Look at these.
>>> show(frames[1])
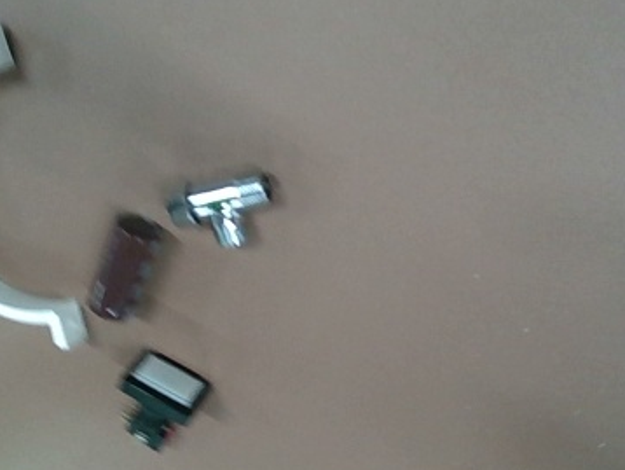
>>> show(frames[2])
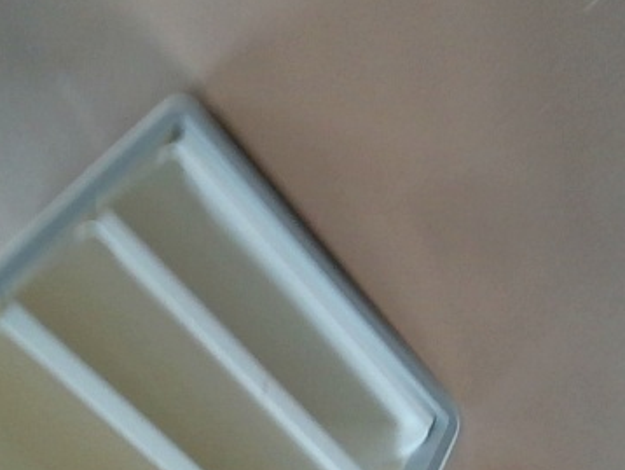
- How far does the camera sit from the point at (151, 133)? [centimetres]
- Around 36.4 cm.
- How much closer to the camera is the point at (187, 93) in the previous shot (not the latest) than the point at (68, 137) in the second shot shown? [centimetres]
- 10.9 cm.
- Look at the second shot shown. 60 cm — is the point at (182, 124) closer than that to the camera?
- Yes.
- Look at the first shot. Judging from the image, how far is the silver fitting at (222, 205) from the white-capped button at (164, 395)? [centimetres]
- Around 12.7 cm.
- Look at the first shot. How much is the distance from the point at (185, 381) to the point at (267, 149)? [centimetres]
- Around 15.7 cm.
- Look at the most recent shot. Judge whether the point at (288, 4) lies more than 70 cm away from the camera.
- No.
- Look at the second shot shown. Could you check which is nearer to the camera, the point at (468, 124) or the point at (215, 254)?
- The point at (468, 124).
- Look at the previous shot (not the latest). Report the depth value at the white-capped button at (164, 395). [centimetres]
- Around 41.3 cm.
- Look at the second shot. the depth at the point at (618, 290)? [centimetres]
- Around 32.0 cm.
